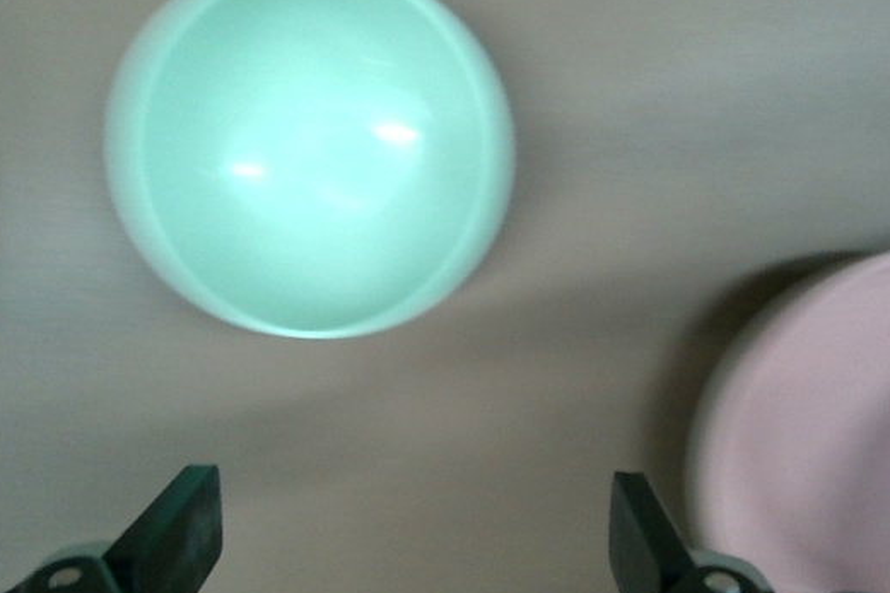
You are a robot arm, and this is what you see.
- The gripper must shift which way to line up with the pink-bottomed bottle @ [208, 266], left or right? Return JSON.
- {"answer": null}
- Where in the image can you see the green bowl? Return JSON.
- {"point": [313, 147]}
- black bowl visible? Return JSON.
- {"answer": false}
